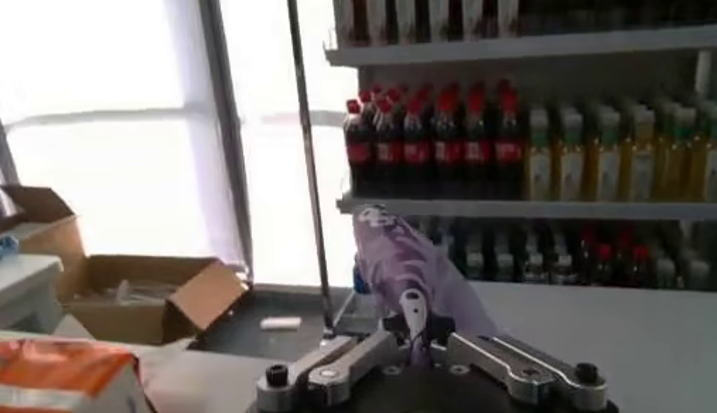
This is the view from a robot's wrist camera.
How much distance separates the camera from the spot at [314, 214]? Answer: I'd estimate 1114 mm.
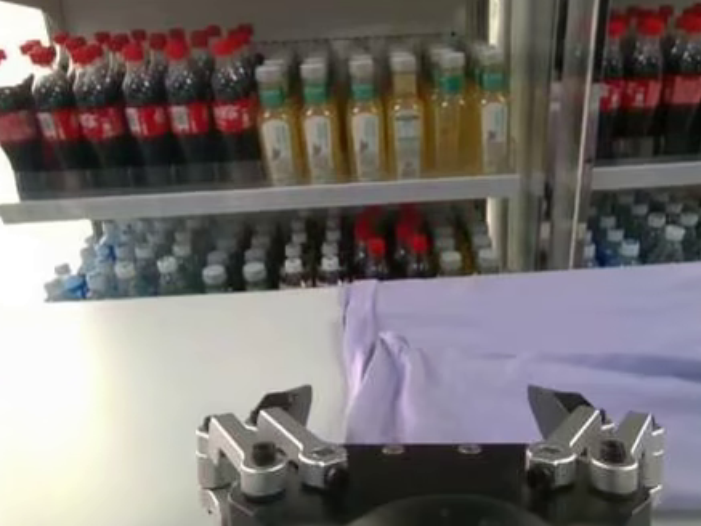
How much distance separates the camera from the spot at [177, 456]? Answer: I'd estimate 259 mm.
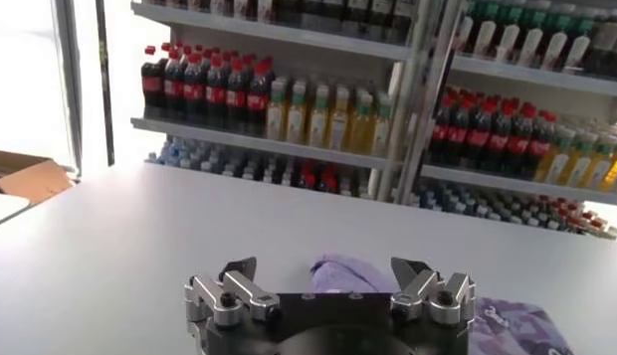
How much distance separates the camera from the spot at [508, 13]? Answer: I'd estimate 1031 mm.
